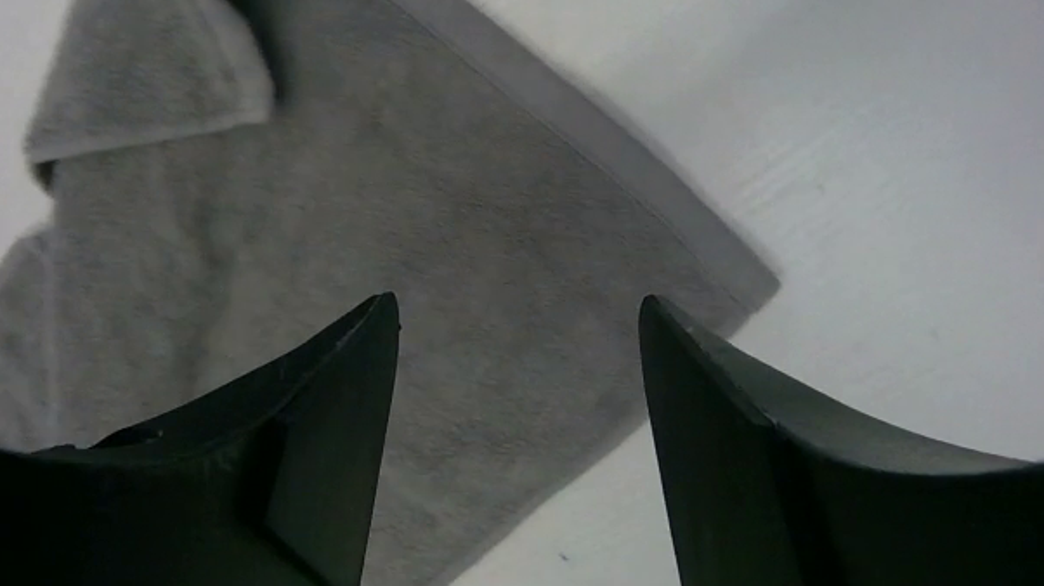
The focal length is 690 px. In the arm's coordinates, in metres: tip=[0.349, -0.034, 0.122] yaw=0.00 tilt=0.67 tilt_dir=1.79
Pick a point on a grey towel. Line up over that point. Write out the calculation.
Grey towel: at (285, 130)
Going straight down, the gripper lands at: (570, 210)
Gap right in the image ≈ -0.111 m
Gap up in the image ≈ 0.028 m
Image right, in the arm's axes = (cos(yaw), sin(yaw)) = (cos(0.00), sin(0.00)) = (1.000, 0.000)
Image up, in the arm's axes = (-sin(yaw), cos(yaw)) = (0.000, 1.000)
Move = gap right × image right + gap up × image up = -0.111 × (1.000, 0.000) + 0.028 × (0.000, 1.000) = (-0.111, 0.028) m
Goal = tip + move = (0.349, -0.034) + (-0.111, 0.028) = (0.238, -0.006) m
Length of the move = √((-0.111)² + 0.028²) = 0.114 m
Lined up to begin with (within 0.02 m)? 0.114 ≥ 0.02, so no
